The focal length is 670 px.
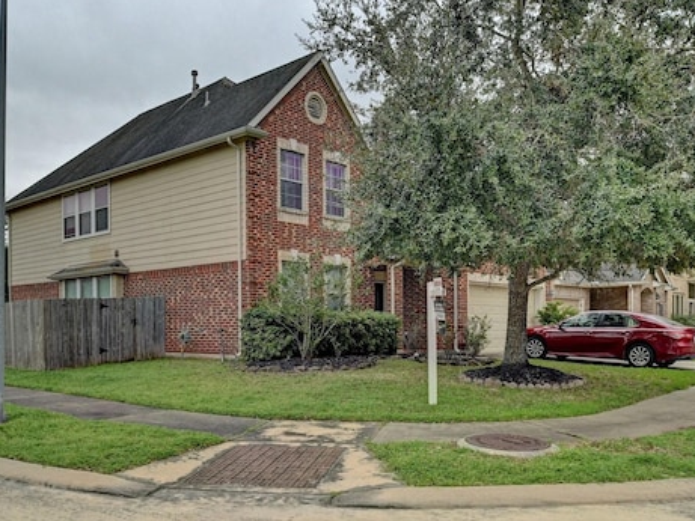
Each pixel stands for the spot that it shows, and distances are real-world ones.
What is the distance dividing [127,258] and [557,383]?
1296cm

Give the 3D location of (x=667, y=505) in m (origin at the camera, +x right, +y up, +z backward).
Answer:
(2.67, -2.04, -5.76)

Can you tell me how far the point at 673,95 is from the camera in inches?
381

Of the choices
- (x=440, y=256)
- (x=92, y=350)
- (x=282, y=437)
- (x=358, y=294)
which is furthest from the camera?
(x=358, y=294)

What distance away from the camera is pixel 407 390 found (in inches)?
454

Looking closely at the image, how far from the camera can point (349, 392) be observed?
1137 cm

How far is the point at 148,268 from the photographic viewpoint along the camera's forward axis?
19.1 metres

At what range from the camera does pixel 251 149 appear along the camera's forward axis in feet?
55.1

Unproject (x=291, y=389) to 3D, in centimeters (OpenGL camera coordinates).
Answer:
(-98, -225, -1182)

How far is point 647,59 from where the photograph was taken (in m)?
9.63

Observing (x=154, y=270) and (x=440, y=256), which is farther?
(x=154, y=270)

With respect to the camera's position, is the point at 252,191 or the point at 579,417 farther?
the point at 252,191

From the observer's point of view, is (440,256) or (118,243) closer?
(440,256)

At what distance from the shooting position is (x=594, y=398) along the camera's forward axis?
445 inches

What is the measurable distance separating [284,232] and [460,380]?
6.71 meters

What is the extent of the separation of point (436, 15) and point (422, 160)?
312cm

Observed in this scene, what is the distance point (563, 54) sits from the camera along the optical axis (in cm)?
1188

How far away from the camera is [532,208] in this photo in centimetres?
984

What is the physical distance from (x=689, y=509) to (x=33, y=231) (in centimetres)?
2345

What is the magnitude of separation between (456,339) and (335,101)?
823 centimetres

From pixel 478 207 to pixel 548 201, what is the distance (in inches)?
40.6

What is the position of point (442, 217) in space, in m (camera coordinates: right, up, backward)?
(1.41, 0.64, -10.05)

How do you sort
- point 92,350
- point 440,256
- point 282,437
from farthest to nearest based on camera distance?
point 92,350 > point 440,256 > point 282,437
